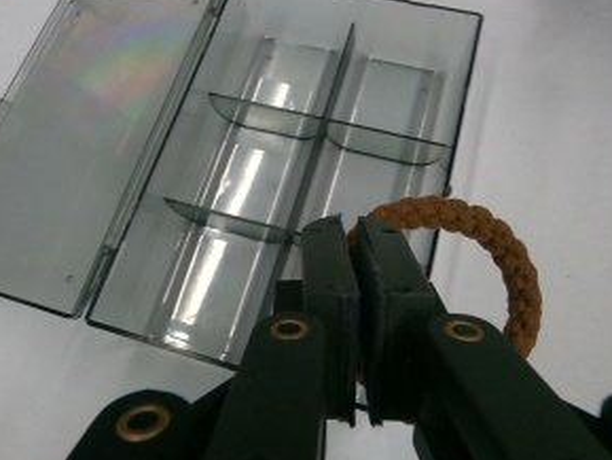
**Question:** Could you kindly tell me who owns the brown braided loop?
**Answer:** I'm sorry, but the photo can't tell me who owns it.

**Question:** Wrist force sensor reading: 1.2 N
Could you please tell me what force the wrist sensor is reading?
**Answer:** The wrist force sensor is reading 1.2 N.

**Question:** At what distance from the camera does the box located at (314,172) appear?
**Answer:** 238 millimetres

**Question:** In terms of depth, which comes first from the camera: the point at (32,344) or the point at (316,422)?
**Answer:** the point at (316,422)

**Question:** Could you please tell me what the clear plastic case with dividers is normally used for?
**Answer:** Sorting and storing small items

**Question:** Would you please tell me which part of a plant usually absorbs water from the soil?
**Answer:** The roots usually absorb water from the soil.

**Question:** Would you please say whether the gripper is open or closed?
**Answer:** Closed, or very nearly so

